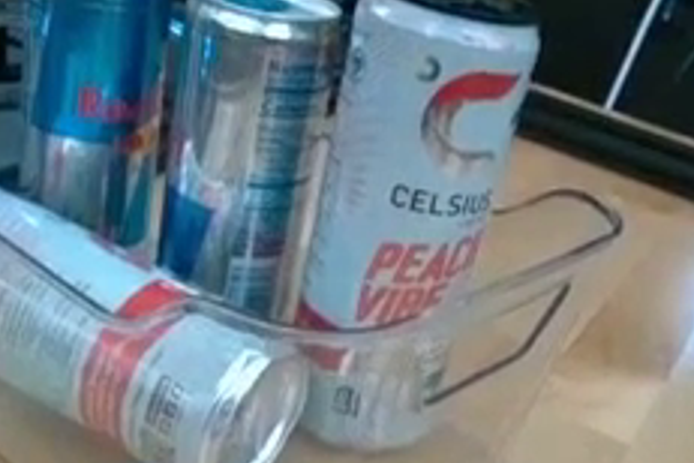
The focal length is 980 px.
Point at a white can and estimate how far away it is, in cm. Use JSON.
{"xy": [181, 386], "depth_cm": 28.7}
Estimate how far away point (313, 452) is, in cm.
35.8
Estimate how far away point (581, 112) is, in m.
0.80
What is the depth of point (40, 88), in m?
0.36
